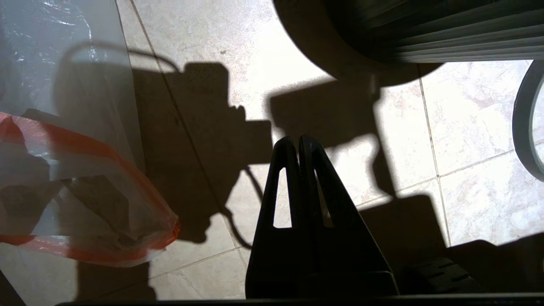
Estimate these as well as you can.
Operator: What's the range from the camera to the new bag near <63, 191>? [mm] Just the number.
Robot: 345
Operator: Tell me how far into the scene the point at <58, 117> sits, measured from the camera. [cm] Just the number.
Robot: 33.1
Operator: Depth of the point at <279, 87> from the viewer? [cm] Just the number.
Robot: 35.5
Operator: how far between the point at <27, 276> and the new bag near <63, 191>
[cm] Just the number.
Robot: 14.7
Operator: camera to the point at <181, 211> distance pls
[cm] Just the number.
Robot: 37.7
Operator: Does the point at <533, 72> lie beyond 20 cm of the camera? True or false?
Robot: true
